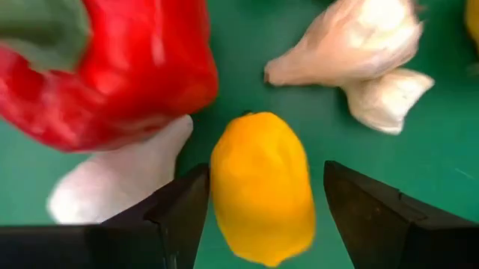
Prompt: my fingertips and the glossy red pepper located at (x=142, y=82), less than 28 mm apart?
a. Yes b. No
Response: b.

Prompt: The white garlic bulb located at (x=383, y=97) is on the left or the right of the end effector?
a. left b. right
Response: b.

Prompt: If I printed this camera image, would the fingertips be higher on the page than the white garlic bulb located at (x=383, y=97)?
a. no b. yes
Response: a.

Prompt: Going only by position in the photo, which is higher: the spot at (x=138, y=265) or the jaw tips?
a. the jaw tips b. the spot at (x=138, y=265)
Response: a.

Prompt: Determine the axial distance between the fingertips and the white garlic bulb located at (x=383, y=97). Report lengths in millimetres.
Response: 10 mm

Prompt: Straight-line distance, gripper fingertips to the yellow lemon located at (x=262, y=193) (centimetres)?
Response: 1.7 cm

